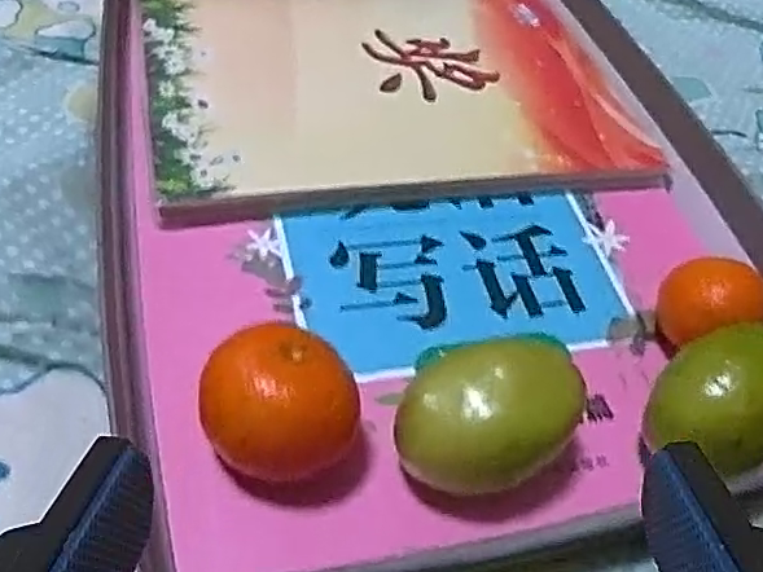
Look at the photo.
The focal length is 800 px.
- Tell me the width of the oval green fruit at [489, 416] in the real world. Tell me briefly.
- roughly 5.0 centimeters
- Tell me the width of the small round orange tangerine at [280, 409] in the real world. Tell me briefly.
- roughly 3.9 centimeters
- At what distance from the camera does the oval green fruit at [489, 416] appear? Tell me briefly.
- It's roughly 19.2 centimeters from the lens.
